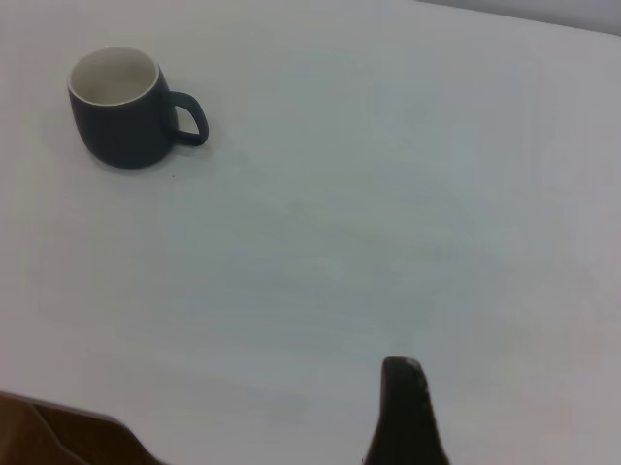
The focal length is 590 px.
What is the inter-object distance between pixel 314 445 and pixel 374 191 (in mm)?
249

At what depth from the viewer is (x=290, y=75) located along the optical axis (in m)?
0.666

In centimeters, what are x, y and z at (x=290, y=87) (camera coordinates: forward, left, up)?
(65.5, 1.6, 16.7)

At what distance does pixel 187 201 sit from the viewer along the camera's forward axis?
57.2 centimetres

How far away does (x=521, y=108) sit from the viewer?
2.106 ft

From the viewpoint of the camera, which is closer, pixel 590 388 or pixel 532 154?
pixel 590 388

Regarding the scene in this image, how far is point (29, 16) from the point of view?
71.1 cm

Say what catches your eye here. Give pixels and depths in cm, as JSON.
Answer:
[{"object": "grey cup", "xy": [121, 120], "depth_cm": 52.9}]

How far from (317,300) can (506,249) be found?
0.183 meters

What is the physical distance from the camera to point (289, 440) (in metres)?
0.454

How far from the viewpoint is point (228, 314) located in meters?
0.509

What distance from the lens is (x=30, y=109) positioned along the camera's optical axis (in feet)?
2.073

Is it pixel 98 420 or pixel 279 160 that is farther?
pixel 279 160

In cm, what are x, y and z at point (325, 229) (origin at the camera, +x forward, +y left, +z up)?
(55.7, -1.9, 0.8)

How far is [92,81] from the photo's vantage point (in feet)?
1.746

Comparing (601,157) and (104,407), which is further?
(601,157)

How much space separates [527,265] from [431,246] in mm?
87

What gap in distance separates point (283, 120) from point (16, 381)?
353 millimetres
